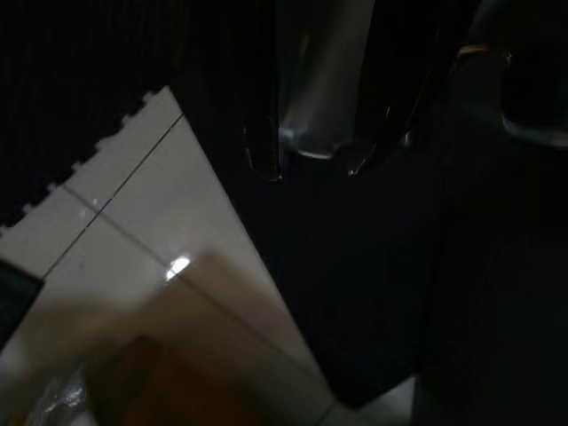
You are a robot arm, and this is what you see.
[INFO] distance camera to the spot at [316, 345]: 704 mm
[INFO] depth of the spot at [212, 360]: 687 mm
[INFO] measured depth of the spot at [160, 175]: 621 mm
[INFO] depth to the spot at [98, 263]: 627 mm
